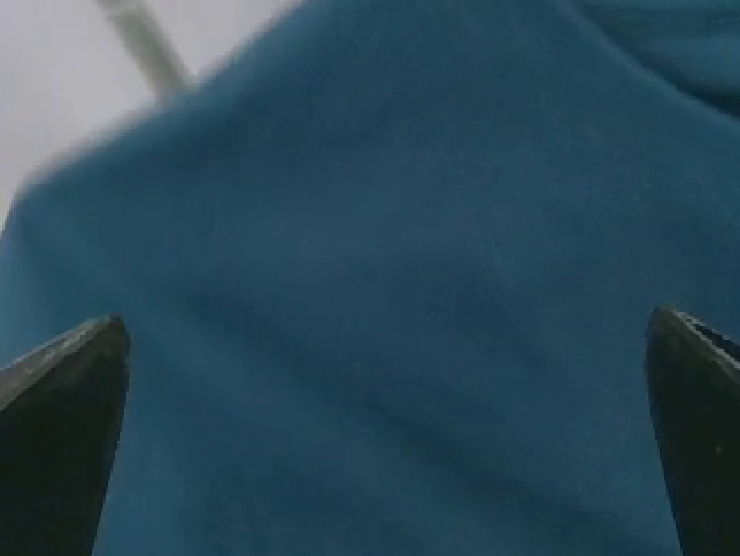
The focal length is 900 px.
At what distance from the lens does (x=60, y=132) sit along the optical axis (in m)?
0.66

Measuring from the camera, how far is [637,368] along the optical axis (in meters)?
0.24

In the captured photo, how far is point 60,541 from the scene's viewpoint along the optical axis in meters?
0.12

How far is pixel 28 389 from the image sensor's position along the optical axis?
0.11 meters

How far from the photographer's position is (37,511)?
0.378 feet

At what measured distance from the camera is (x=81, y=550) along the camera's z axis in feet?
0.43

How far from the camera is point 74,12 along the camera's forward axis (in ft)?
2.08
